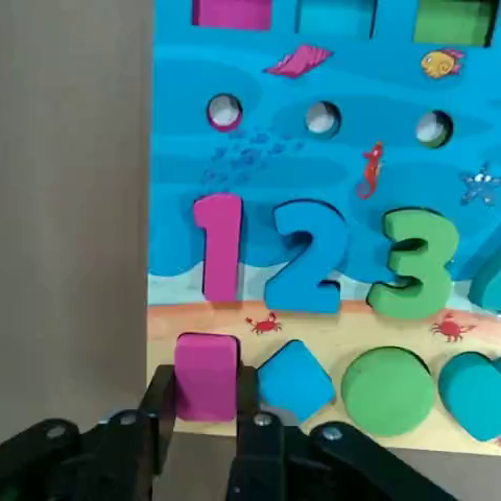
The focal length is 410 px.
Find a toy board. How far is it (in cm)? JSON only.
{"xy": [356, 159], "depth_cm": 13.1}
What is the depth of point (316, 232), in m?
0.133
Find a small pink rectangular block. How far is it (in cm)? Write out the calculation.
Pixel: (205, 357)
Edge pixels: (207, 334), (207, 421)
Size in the image = 421 − 334 = 87 px
Real size ≈ 3.2 cm
Depth = focal length × real size / size in the image = 410 × 3.2 / 87 = 15.1 cm
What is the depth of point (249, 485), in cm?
7.6
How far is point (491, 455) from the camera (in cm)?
16.6
